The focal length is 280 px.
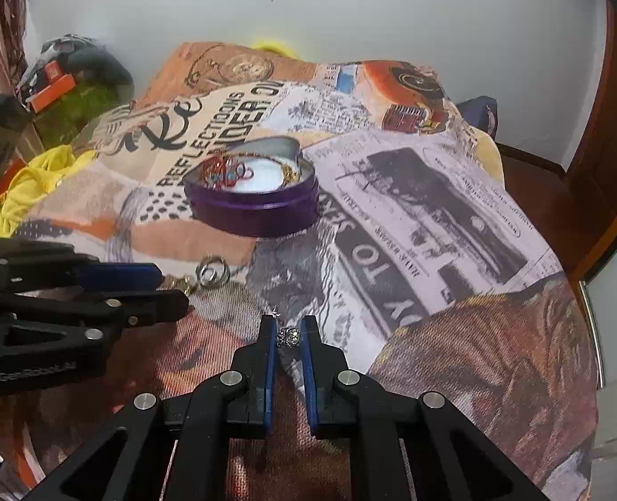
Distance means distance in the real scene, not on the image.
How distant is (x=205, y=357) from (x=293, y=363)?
45mm

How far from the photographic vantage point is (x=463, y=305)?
13.6 centimetres

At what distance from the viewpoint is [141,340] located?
12.9cm

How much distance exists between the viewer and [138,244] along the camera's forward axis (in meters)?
0.183

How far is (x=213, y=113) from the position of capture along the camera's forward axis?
1.081 feet

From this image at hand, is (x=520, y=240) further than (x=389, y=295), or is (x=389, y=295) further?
(x=520, y=240)

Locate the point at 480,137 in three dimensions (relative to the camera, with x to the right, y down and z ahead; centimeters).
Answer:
(32.6, -21.2, 41.4)

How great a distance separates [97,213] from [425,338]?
0.833 ft

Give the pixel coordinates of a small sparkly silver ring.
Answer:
[289,336]

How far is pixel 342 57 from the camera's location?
45.15 inches

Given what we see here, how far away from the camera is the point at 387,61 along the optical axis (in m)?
0.619

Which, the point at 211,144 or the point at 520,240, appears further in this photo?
the point at 211,144

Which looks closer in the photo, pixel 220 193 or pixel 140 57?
pixel 220 193

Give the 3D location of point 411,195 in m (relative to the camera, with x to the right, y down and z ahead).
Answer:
(0.084, -0.045, 0.211)

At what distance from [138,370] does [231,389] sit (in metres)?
0.083

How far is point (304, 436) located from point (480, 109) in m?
1.478

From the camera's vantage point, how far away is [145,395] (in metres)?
0.060

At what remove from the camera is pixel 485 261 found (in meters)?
0.158
